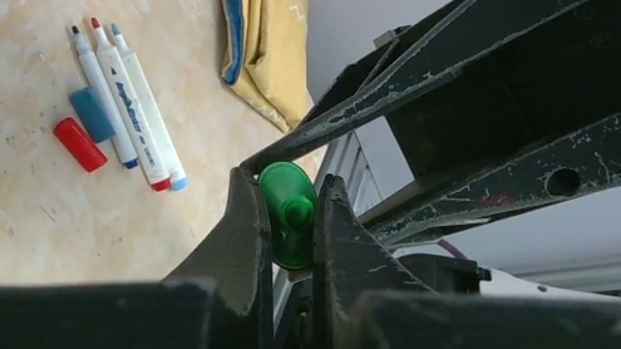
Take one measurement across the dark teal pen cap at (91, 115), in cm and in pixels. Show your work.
Actual size ≈ 3.0 cm
Edges: (78, 91), (105, 139)
Apparent size = √((105 - 78)² + (139 - 91)²) = 55 px
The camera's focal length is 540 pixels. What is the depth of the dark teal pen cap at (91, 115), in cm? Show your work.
Depth = focal length · actual size / apparent size = 540 · 3.0 / 55 = 29.5 cm
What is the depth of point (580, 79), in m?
0.164
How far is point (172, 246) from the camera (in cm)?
34.4
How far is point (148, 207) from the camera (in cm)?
33.3
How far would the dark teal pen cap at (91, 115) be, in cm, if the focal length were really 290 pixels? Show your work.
Depth = focal length · actual size / apparent size = 290 · 3.0 / 55 = 15.8 cm
